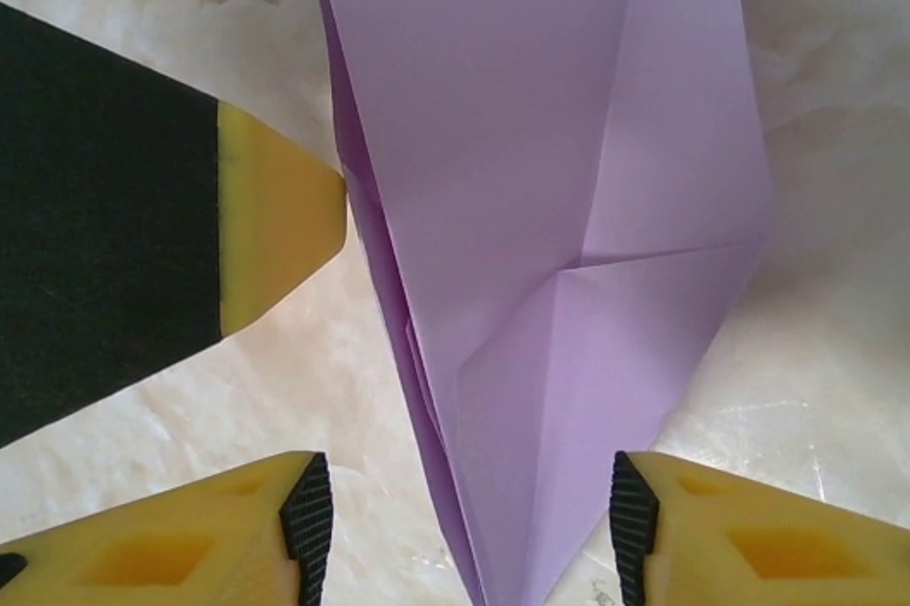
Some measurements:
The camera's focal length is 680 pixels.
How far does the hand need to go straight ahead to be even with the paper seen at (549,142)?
6.9cm.

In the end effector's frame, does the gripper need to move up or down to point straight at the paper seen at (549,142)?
Up.

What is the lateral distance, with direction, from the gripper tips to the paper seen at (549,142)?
Right 1.7cm.

